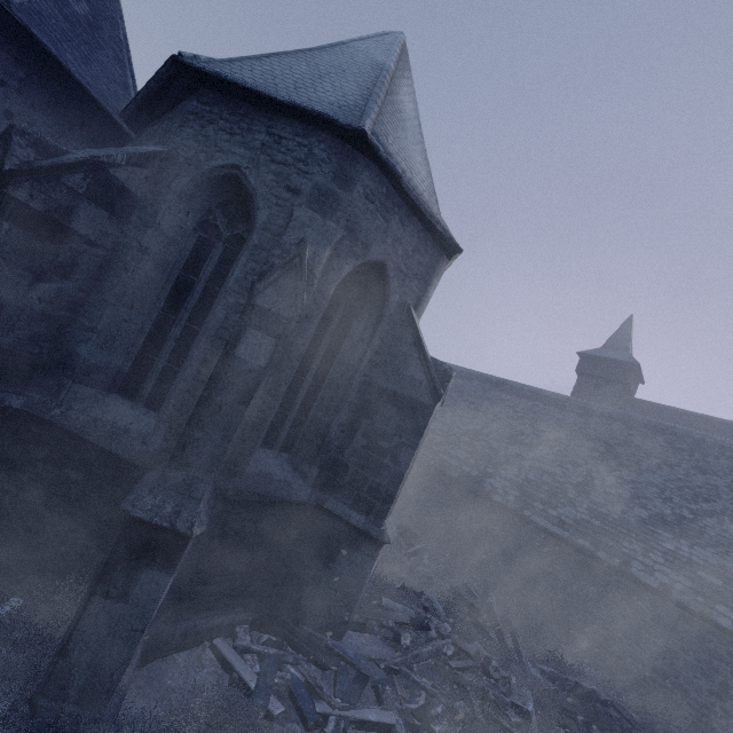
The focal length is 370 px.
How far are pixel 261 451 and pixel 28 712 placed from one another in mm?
3399

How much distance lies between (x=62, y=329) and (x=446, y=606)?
10.7 metres

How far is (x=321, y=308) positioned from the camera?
538 centimetres

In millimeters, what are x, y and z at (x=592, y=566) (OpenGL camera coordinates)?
(7165, -6331, -11609)

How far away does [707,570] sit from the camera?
10664 millimetres

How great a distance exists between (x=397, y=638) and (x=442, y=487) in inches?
365

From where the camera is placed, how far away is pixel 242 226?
5.55m

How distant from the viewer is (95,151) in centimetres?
469

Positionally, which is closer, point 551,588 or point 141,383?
point 141,383

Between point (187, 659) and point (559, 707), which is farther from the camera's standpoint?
point (559, 707)

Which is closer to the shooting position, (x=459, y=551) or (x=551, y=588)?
(x=551, y=588)

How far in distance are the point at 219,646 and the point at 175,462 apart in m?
3.33

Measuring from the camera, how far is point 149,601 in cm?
366

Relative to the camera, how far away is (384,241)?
592 cm

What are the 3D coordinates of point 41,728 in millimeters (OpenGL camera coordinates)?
(-2964, -3309, -3346)

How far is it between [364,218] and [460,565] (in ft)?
44.8

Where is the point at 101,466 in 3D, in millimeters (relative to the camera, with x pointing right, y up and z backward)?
(-3309, -1251, -4574)

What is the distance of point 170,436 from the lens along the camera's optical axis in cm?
470

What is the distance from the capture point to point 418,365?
21.5 feet

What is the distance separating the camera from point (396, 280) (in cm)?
639

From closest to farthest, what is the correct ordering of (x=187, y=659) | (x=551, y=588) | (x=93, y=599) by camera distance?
(x=93, y=599) < (x=187, y=659) < (x=551, y=588)

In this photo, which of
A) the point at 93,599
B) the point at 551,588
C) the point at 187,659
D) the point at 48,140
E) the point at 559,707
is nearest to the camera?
the point at 93,599

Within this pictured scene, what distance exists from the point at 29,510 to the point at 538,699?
9.49m
